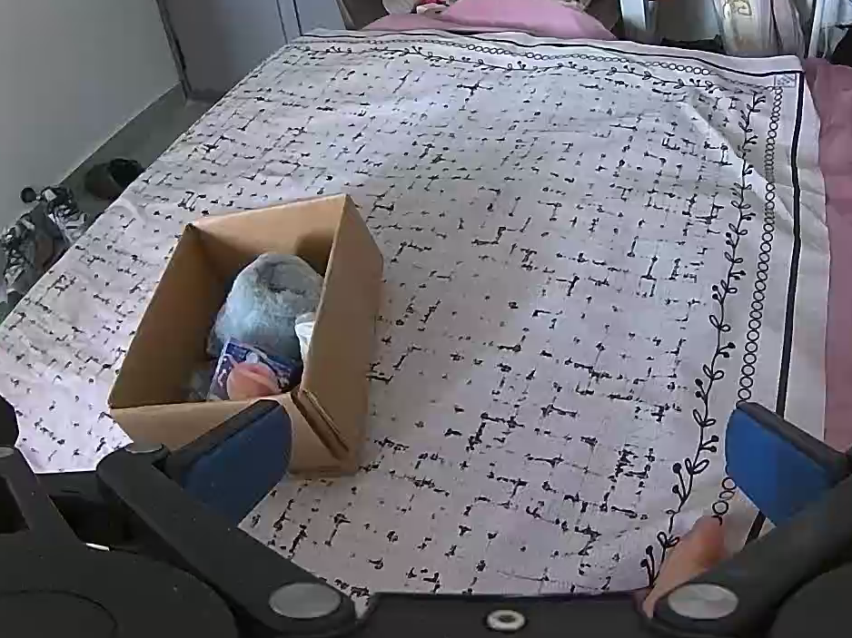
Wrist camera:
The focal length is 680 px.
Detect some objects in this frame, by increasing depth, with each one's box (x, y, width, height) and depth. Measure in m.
- cardboard box: [109, 195, 273, 280]; 0.387 m
- gray plush toy: [209, 253, 114, 116]; 0.457 m
- black shoe: [84, 159, 58, 43]; 1.483 m

